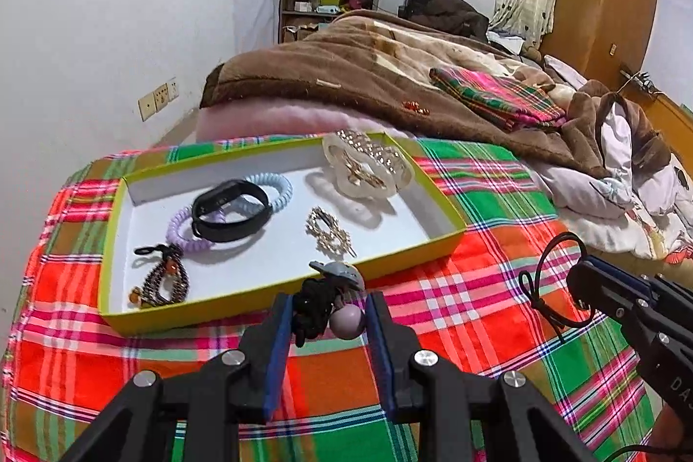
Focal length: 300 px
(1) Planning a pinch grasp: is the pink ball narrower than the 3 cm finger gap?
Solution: Yep
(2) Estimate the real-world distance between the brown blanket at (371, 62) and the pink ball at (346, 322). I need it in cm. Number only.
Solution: 61.7
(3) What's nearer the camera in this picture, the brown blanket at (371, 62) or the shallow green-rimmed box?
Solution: shallow green-rimmed box
